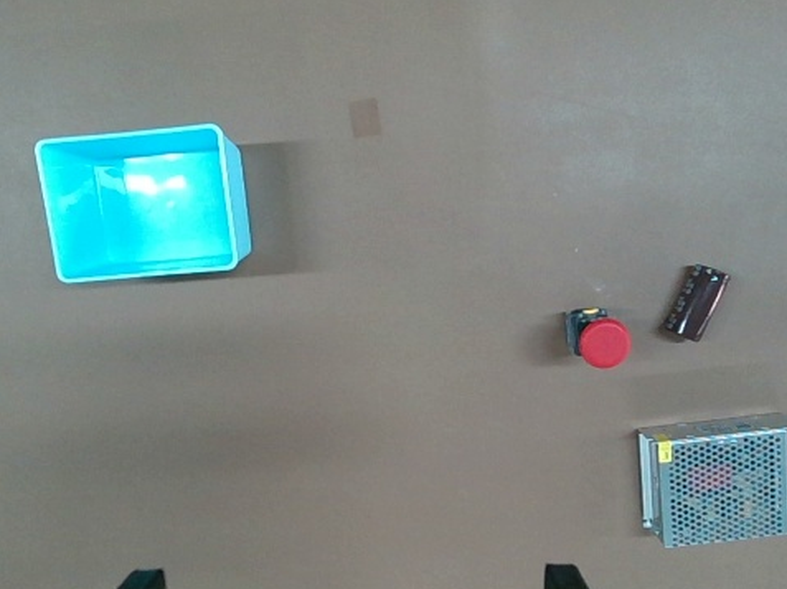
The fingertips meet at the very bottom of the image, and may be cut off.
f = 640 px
Does reaching the red button at pixel (603, 340) mean moving the hand left or right? Answer: Right
Along the viewing direction, how far away is the red button at pixel (603, 340)? Answer: 48.8 cm
